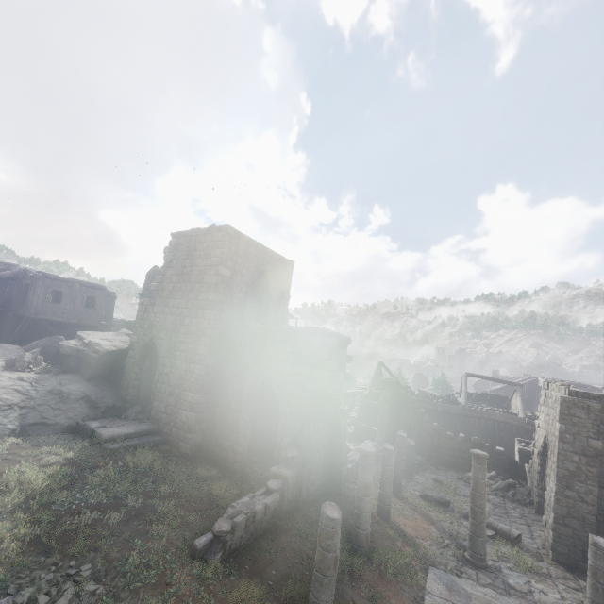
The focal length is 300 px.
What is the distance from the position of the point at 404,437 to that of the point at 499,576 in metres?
6.26

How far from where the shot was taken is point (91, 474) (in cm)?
960

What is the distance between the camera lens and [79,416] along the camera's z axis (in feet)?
44.9

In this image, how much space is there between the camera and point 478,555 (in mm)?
11164

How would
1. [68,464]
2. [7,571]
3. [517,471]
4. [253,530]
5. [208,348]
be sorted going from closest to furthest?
[7,571], [253,530], [68,464], [208,348], [517,471]

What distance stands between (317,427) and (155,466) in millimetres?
6285

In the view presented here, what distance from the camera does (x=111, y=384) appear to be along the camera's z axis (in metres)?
16.8

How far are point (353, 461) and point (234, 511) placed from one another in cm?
1104

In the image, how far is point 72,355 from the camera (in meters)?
16.2

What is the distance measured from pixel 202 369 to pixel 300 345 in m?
4.59

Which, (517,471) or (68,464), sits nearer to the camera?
(68,464)

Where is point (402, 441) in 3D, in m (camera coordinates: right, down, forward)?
(5.43, 7.52, 16.31)

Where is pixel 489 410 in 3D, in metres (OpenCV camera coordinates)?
(18.11, 10.44, 29.19)

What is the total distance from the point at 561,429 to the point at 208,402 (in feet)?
49.6

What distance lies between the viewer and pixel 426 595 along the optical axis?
357 inches

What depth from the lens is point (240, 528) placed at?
8125 millimetres

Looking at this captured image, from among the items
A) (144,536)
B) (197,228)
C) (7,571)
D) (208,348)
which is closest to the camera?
(7,571)

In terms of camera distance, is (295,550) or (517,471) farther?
(517,471)

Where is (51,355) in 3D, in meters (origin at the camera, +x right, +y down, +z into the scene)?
(-14.84, 3.16, 17.89)

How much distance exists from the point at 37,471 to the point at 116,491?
226cm

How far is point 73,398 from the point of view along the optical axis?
556 inches

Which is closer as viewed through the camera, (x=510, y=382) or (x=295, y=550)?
(x=295, y=550)

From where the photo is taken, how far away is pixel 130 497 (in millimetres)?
8844
